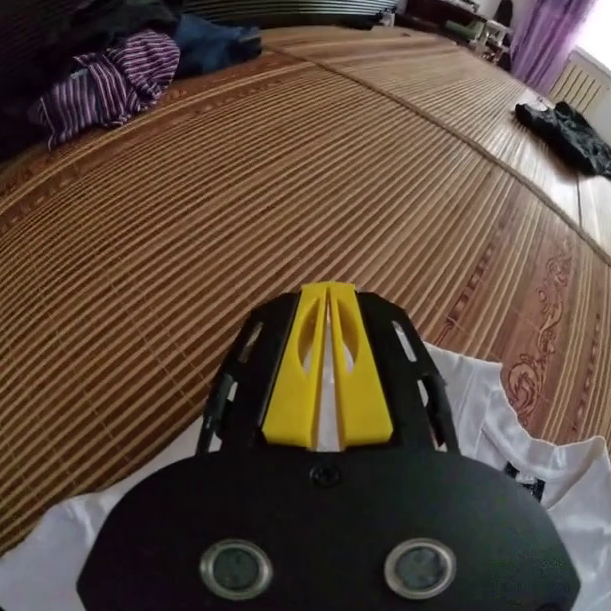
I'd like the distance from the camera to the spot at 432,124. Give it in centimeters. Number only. 42.6
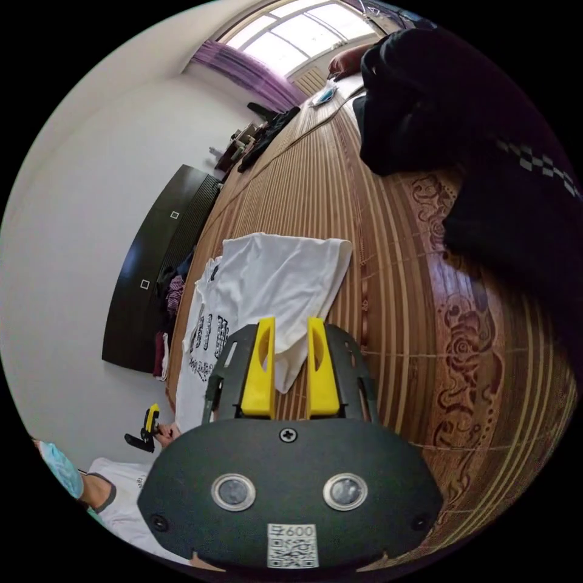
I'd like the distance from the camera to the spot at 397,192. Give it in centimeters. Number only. 15.4
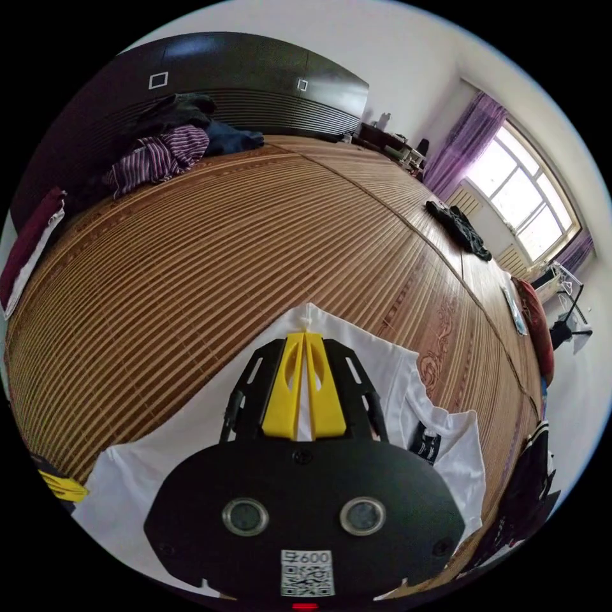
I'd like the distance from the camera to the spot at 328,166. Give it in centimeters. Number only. 49.1
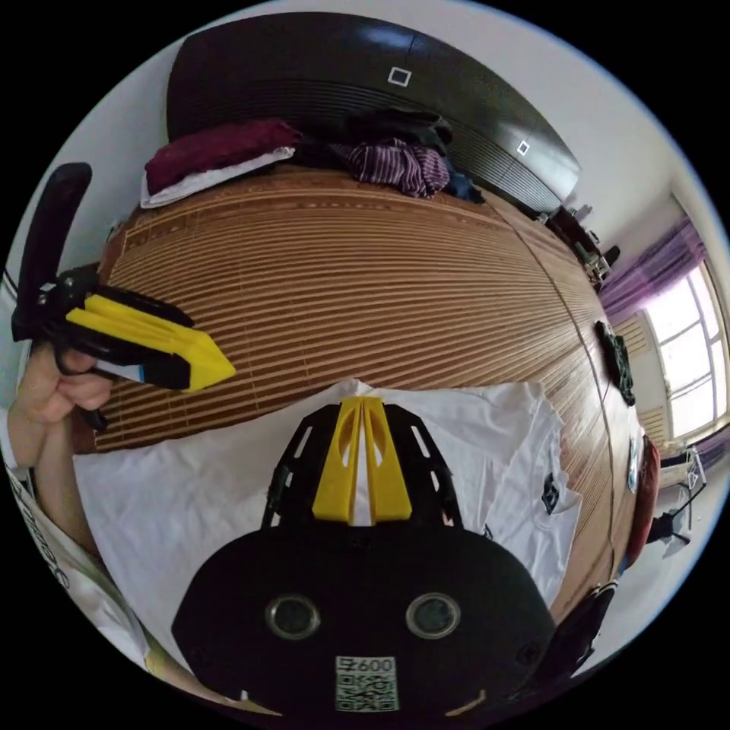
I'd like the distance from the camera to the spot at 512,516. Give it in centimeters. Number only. 24.3
